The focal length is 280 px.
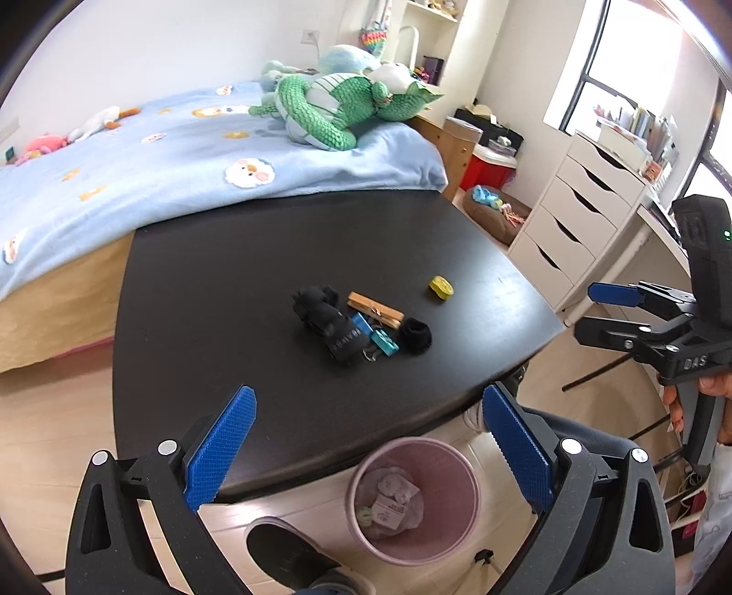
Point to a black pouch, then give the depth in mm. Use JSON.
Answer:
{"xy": [332, 327], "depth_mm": 256}

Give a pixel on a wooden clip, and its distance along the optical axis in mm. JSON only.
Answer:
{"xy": [375, 309], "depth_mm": 299}

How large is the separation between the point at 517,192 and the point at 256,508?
200.5 cm

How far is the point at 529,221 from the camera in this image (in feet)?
3.291

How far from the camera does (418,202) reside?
0.512 metres

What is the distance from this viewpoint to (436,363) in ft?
0.940

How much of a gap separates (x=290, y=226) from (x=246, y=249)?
0.077m

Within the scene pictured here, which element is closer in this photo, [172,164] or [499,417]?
[499,417]

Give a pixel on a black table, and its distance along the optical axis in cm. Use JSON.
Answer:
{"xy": [256, 284], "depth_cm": 30.3}

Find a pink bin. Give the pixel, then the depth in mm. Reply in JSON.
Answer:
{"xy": [414, 499], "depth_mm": 483}

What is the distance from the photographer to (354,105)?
0.464 meters

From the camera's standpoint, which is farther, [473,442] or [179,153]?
[473,442]

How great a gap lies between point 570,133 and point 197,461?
2107 millimetres

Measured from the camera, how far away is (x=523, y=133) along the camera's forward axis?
1.314m

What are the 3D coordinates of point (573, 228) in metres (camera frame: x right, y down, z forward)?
(0.774, -0.311, 0.826)

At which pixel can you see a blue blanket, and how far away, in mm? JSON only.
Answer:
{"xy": [183, 160], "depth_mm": 414}

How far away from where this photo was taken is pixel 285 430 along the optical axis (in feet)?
0.695

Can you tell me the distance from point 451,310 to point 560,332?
0.649 ft

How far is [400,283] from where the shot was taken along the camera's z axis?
35.1 centimetres

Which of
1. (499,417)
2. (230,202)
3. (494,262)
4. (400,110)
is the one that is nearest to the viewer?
(499,417)

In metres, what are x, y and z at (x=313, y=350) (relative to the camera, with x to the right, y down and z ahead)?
(-0.054, 0.039, 0.267)

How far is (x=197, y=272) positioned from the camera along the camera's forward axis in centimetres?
29.5

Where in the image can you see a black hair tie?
(415, 335)
